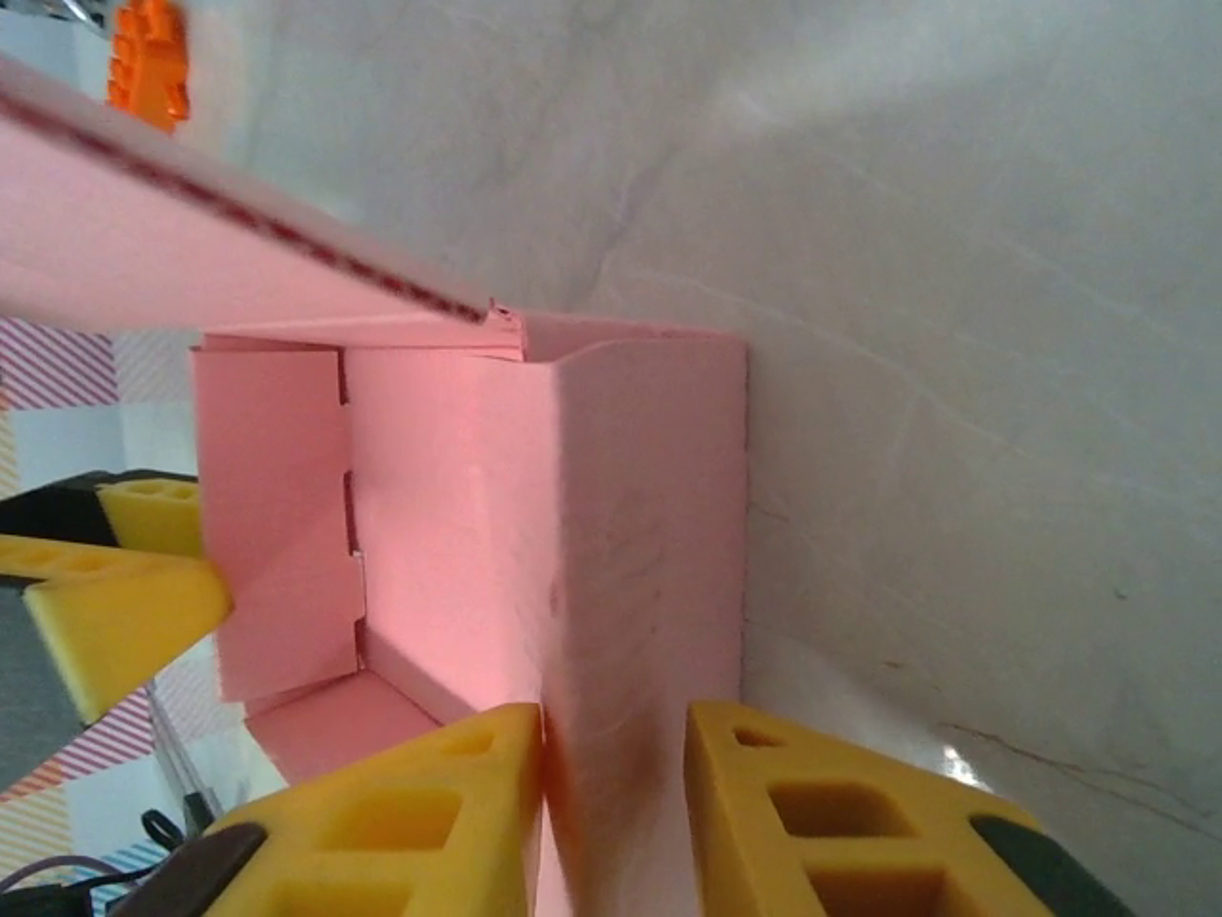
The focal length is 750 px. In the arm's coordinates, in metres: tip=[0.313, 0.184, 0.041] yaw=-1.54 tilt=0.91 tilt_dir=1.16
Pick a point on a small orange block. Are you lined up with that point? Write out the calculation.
Small orange block: pixel (146, 86)
Where the gripper would land if lowered straight down: (614, 744)
Error right in the image: about -0.333 m
Error up in the image: about 0.178 m
Image right, in the arm's axes = (cos(yaw), sin(yaw)) = (cos(-1.54), sin(-1.54)) = (0.031, -1.000)
Image up, in the arm's axes = (-sin(yaw), cos(yaw)) = (1.000, 0.031)
Move = error right * image right + error up * image up = -0.333 * (0.031, -1.000) + 0.178 * (1.000, 0.031) = (0.168, 0.339) m
Target = tip + move = (0.313, 0.184) + (0.168, 0.339) = (0.481, 0.523) m
Length of the move = sqrt(0.168^2 + 0.339^2) = 0.378 m
Lined up (within 0.02 m)? 0.378 >= 0.02, so no
